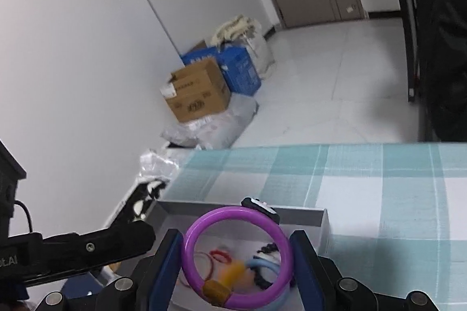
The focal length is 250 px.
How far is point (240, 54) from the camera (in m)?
1.256
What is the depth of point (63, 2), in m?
0.665
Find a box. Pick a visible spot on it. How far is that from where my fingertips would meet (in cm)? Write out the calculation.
Where the fingertips would meet: at (239, 239), depth: about 12.9 cm
Box: at (196, 92), depth: about 107.7 cm
Forward = object depth - fingertip depth = 107.7 - 12.9 = 94.8 cm
Right of the fingertips: about -18.6 cm
Down from the fingertips: about -39.2 cm
Straight-line distance = sqrt(forward^2 + right^2 + down^2) = sqrt(94.8^2 + (-18.6)^2 + (-39.2)^2) = 104.3 cm
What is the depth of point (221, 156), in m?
0.380
